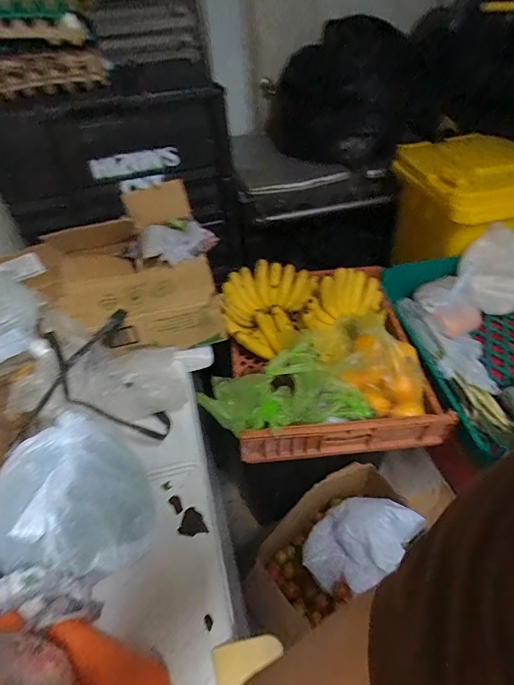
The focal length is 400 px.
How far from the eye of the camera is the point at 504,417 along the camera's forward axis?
3.321 ft

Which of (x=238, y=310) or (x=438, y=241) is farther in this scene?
(x=438, y=241)

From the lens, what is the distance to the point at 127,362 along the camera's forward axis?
717 millimetres

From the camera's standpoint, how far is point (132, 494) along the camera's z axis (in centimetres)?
55.9

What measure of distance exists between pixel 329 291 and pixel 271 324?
18.3 cm

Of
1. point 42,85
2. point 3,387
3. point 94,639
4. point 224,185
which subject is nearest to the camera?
point 94,639

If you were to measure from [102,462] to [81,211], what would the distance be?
0.841 meters

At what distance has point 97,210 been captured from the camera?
3.741 feet

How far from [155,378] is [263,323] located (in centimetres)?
39.0

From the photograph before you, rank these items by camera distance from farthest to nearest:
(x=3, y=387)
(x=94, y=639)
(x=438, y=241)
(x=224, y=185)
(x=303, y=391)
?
1. (x=438, y=241)
2. (x=224, y=185)
3. (x=303, y=391)
4. (x=3, y=387)
5. (x=94, y=639)

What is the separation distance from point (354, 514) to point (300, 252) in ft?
3.841

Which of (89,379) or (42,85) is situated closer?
(89,379)

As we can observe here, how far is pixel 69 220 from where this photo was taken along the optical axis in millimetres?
1138

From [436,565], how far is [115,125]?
1.164m

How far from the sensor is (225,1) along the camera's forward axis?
62.69 inches

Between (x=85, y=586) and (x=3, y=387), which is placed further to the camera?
(x=3, y=387)

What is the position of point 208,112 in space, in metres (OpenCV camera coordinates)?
(-0.128, -0.604, 1.051)

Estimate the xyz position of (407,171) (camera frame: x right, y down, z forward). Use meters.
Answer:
(0.498, -0.564, 1.321)

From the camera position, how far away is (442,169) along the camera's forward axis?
125.6 cm

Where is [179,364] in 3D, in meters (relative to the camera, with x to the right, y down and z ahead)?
(-0.157, 0.045, 0.808)

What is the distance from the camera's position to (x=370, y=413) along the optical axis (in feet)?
2.896

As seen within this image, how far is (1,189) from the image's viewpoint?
1041mm

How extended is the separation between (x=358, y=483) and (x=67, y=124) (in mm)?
1284
